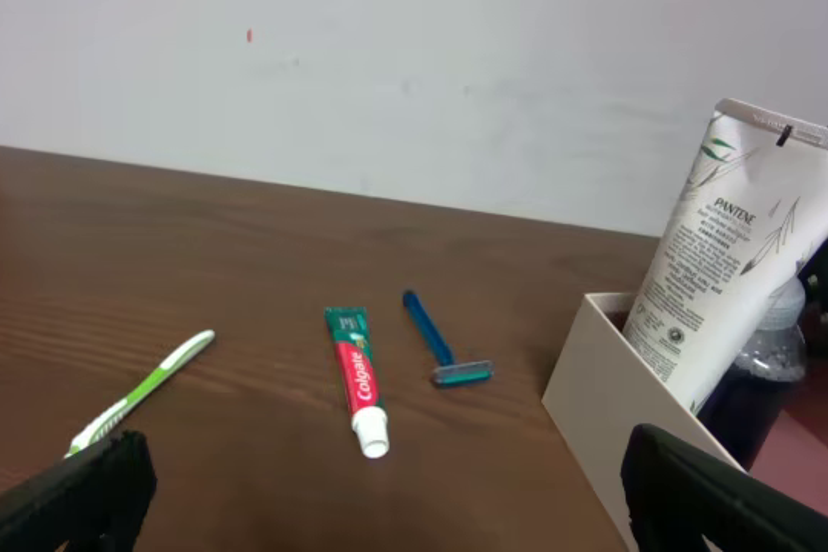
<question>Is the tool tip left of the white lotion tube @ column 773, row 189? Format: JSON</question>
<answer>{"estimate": true}</answer>
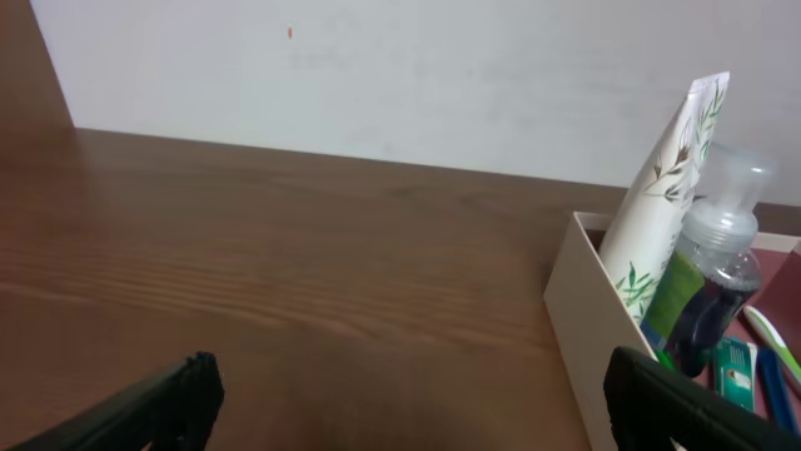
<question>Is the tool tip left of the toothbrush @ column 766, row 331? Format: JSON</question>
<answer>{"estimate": true}</answer>
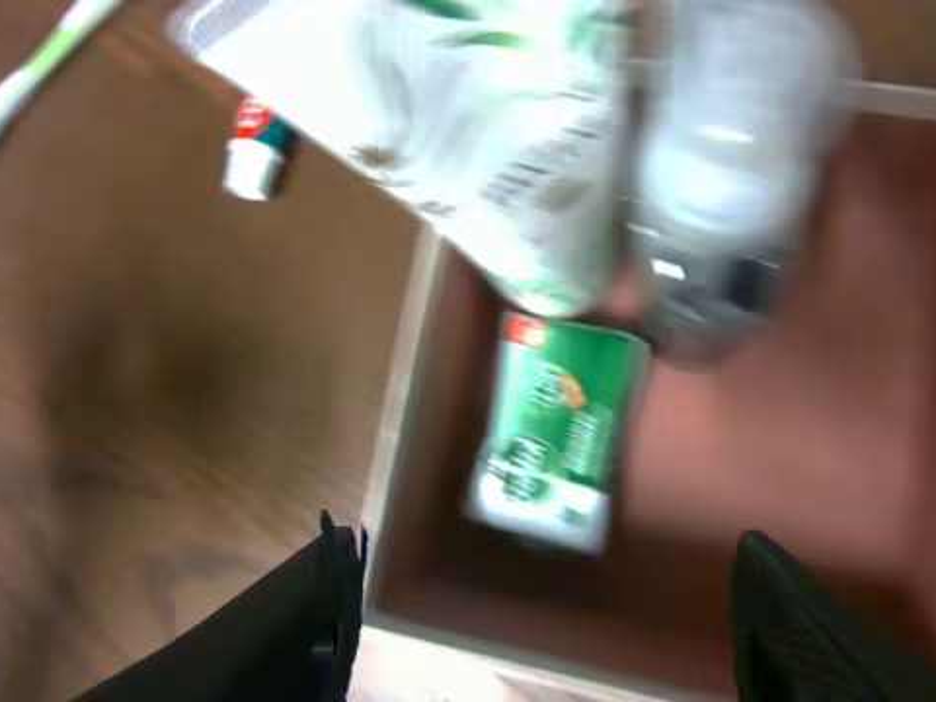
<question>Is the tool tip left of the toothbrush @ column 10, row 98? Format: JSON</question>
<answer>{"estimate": false}</answer>
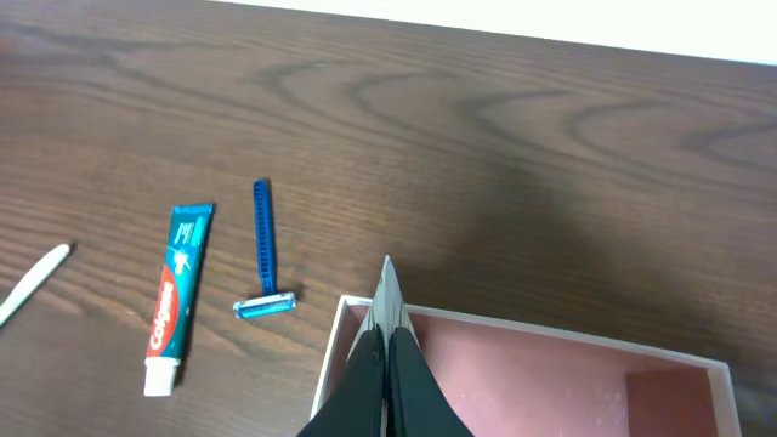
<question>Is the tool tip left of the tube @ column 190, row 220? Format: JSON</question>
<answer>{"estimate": false}</answer>
